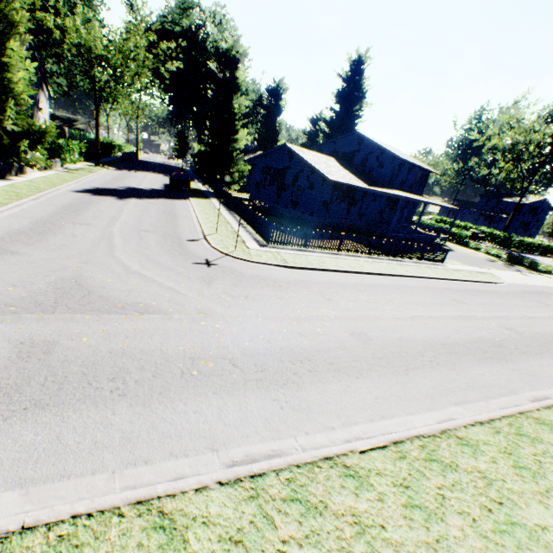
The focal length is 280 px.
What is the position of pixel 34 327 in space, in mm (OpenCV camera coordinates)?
(-5184, 1100, 5914)

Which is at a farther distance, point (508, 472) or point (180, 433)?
point (508, 472)

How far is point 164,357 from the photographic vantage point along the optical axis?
591 cm

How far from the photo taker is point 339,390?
610 centimetres

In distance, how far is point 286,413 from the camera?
5211 mm

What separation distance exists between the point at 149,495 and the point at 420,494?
3.87 m

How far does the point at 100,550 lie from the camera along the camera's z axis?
114 inches

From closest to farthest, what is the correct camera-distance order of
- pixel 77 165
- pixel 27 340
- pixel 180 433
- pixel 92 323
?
1. pixel 180 433
2. pixel 27 340
3. pixel 92 323
4. pixel 77 165

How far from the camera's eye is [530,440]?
5.72m

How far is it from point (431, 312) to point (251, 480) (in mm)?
10521

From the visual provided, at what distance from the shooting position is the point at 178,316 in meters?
7.44

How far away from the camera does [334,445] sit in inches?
189

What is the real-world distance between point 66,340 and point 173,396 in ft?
8.96

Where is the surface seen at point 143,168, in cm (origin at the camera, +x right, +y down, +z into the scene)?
(-2187, -1774, 4559)

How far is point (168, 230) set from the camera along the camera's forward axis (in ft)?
49.2

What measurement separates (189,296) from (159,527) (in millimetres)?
5990

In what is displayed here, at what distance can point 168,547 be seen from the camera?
3.04m

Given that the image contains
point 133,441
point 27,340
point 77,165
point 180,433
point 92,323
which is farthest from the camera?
point 77,165

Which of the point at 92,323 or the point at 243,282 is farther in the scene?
the point at 243,282

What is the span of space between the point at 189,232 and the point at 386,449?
45.7ft

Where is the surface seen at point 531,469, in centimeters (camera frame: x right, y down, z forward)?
(465, 352, 504)

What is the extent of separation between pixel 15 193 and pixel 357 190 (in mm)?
25725
